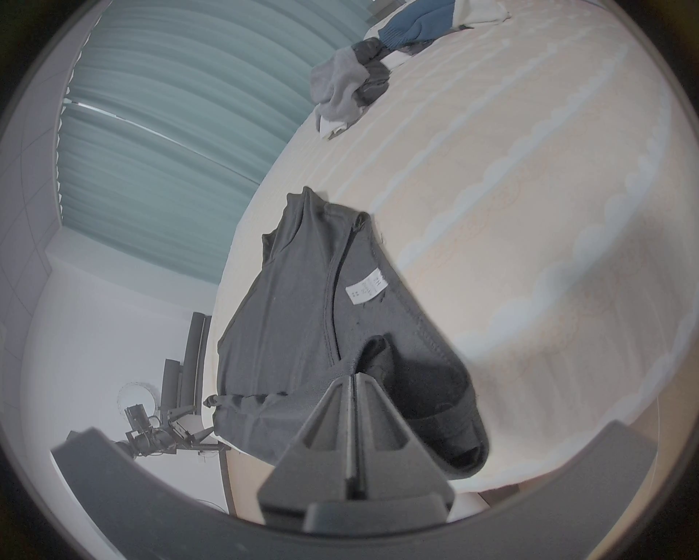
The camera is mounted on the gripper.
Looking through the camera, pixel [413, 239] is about 13.6 centimetres away.
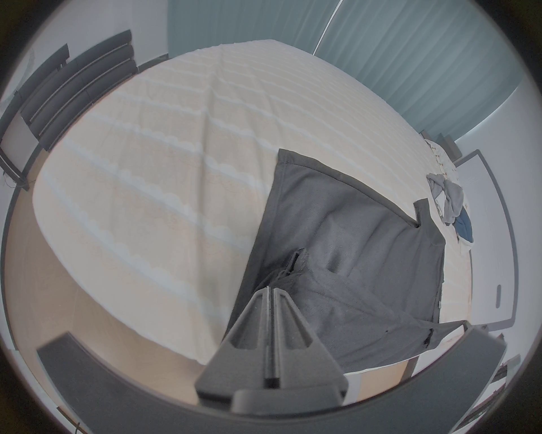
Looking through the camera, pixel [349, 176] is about 22.6 centimetres away.
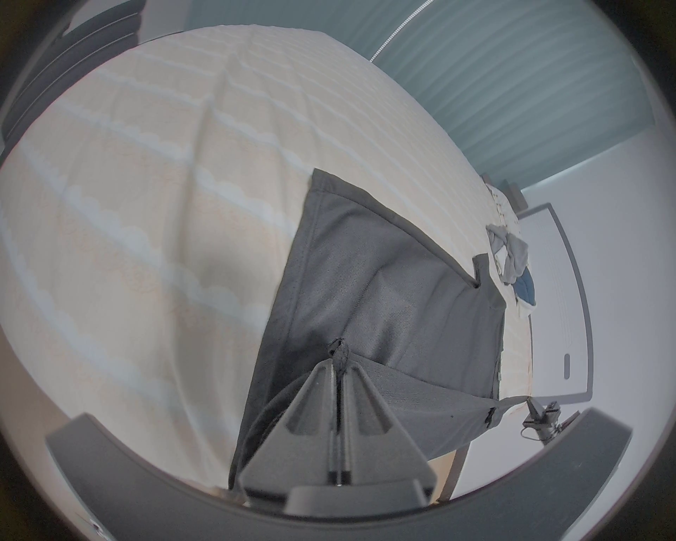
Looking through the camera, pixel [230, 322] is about 10.6 centimetres away.
